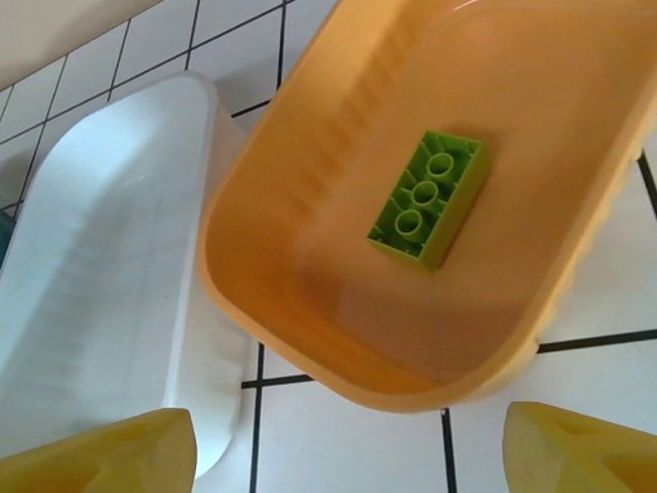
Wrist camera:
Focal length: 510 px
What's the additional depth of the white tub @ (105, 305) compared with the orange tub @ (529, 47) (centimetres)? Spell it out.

nine centimetres

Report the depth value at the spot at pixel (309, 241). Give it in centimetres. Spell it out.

twenty-nine centimetres

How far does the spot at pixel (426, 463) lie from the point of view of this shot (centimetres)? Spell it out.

twenty-one centimetres

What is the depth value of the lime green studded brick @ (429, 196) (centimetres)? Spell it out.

twenty-four centimetres

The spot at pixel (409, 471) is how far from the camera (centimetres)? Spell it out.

twenty-two centimetres

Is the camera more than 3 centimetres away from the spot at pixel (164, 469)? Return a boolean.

true

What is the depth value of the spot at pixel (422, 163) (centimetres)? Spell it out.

twenty-five centimetres

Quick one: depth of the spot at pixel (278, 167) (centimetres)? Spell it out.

twenty-seven centimetres

